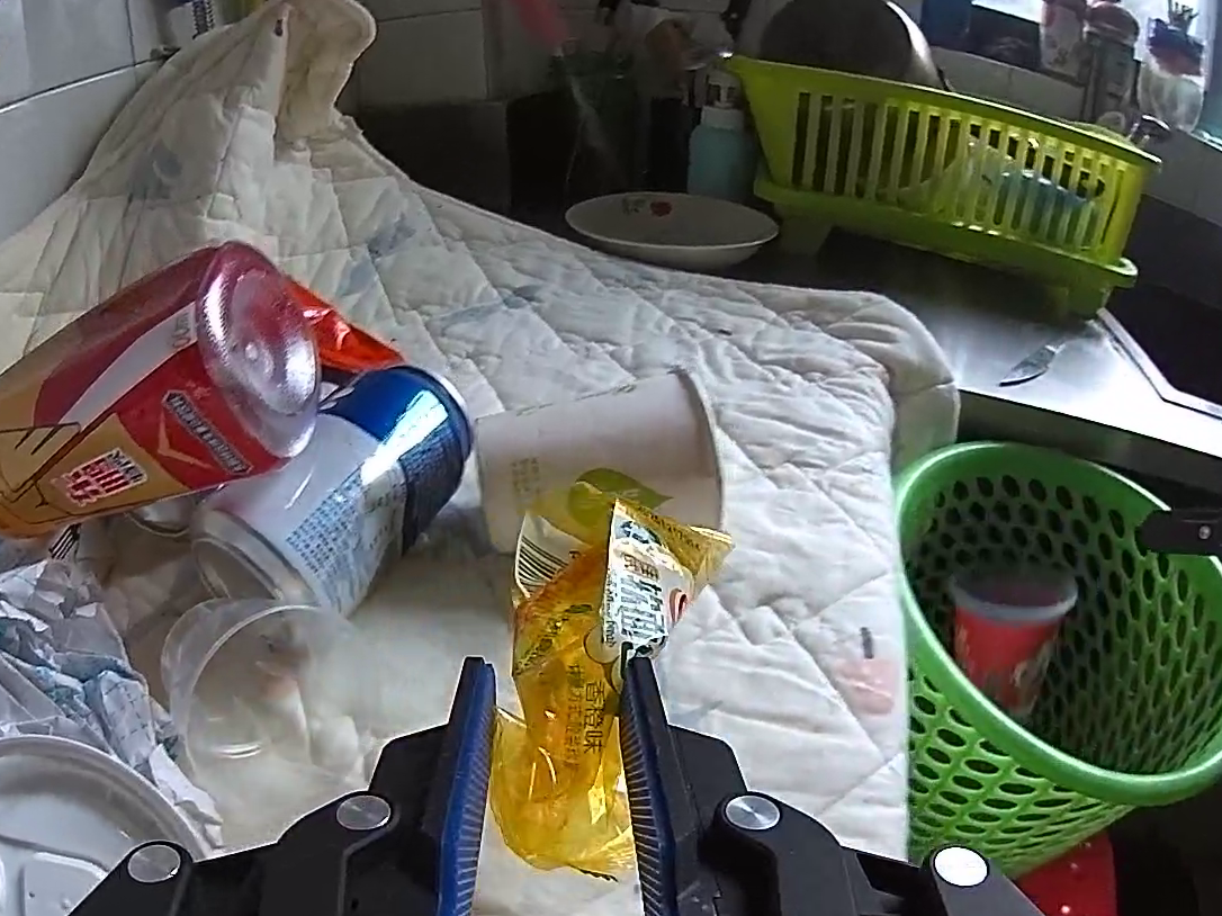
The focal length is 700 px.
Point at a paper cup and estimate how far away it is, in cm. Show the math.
Pixel: (643, 440)
Endpoints: (480, 484), (715, 447)
Span in the image = sqrt((715 - 480)**2 + (484 - 447)**2) = 238 px
Real span ~ 8.2 cm
Distance from the camera = focal length * real span / span in the image = 700 * 8.2 / 238 = 24.1 cm
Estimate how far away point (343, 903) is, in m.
0.06
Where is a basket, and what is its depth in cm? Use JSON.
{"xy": [936, 170], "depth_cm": 49.0}
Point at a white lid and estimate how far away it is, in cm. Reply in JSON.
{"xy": [24, 826], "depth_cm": 13.4}
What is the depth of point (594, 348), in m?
0.41
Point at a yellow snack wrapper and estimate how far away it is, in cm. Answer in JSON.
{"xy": [567, 673], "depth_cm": 12.5}
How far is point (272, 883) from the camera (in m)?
0.06
